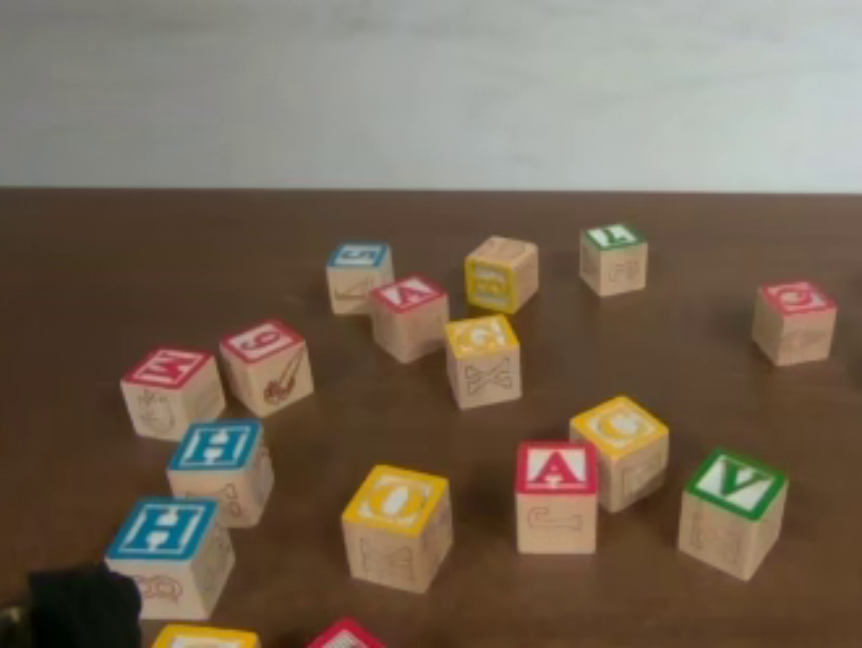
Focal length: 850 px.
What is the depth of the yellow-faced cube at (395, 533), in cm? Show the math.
True span ≈ 4.0 cm
Edge pixels: (385, 583), (409, 470)
Span in pixels = √((409 - 385)² + (583 - 470)²) = 116 px
Depth = focal length × true span / span in pixels = 850 × 4.0 / 116 = 29.3 cm
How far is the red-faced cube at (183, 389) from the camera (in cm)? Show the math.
True span ≈ 3.9 cm
Edge pixels: (128, 408), (217, 378)
Span in pixels = √((217 - 128)² + (408 - 378)²) = 94 px
Depth = focal length × true span / span in pixels = 850 × 3.9 / 94 = 35.3 cm
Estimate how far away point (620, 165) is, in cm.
61.4
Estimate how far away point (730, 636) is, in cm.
29.0
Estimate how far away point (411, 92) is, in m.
0.593
